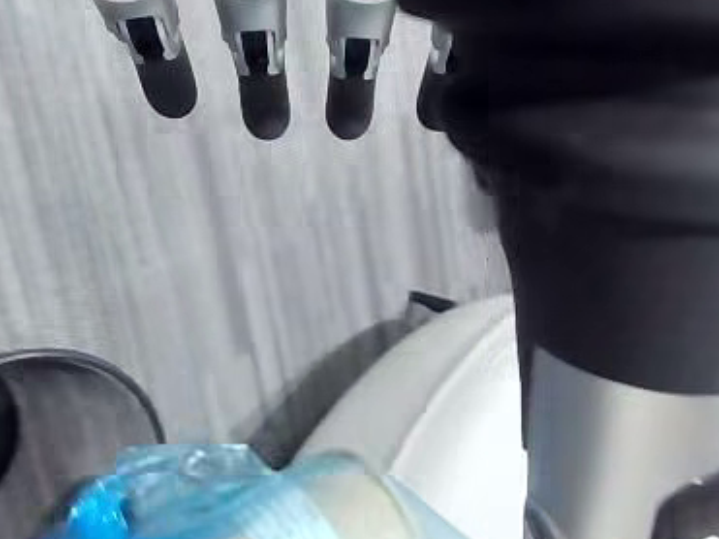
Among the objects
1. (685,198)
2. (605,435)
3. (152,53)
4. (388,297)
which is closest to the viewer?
(685,198)

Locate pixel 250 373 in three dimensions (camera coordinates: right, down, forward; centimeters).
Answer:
(-14.8, 14.0, 82.5)

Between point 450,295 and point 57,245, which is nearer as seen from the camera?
point 57,245

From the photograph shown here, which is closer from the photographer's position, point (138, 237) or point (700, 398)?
point (700, 398)

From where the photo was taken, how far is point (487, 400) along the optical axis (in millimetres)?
696

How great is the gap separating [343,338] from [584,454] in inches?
34.60

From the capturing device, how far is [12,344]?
60.5cm

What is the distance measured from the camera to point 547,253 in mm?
67

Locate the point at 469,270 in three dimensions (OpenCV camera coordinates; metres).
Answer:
(0.235, 0.001, 1.234)

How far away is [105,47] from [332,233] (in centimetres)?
41.5

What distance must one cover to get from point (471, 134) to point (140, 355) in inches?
27.46

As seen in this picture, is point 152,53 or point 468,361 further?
point 468,361

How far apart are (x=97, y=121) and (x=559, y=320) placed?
67.1 cm

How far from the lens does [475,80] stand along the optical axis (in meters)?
0.066

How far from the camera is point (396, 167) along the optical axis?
40.45 inches

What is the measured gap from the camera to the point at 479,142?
0.224ft

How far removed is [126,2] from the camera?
4.93 inches

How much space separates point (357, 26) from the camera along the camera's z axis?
0.498ft

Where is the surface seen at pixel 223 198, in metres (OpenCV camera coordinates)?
(-0.178, -0.094, 0.769)

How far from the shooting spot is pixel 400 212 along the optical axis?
1044 mm

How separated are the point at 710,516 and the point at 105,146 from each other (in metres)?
0.677

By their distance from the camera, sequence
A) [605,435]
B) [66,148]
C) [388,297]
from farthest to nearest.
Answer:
[388,297], [66,148], [605,435]
